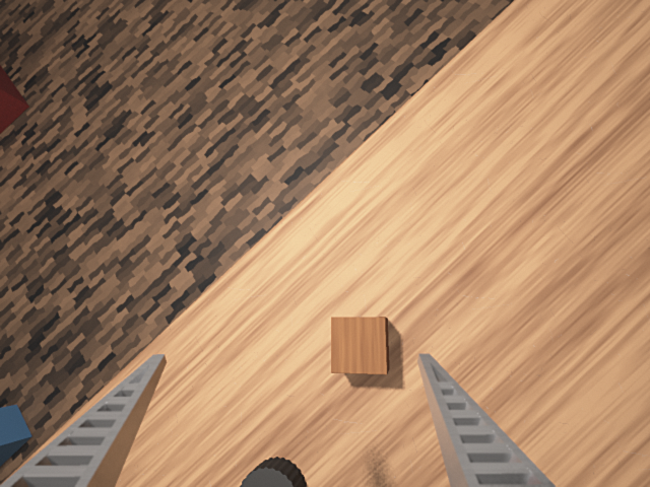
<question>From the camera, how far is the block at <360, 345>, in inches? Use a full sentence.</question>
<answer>The block at <360, 345> appears at a camera distance of 11.5 inches.</answer>
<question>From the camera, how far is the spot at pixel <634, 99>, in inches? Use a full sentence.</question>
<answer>The spot at pixel <634, 99> appears at a camera distance of 13.1 inches.</answer>
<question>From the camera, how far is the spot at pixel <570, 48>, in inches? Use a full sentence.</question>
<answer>The spot at pixel <570, 48> appears at a camera distance of 14.0 inches.</answer>
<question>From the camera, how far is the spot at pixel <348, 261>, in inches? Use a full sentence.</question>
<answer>The spot at pixel <348, 261> appears at a camera distance of 14.0 inches.</answer>
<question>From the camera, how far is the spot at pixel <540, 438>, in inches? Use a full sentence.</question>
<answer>The spot at pixel <540, 438> appears at a camera distance of 11.4 inches.</answer>
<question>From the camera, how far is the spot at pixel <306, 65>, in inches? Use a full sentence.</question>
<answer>The spot at pixel <306, 65> appears at a camera distance of 52.3 inches.</answer>
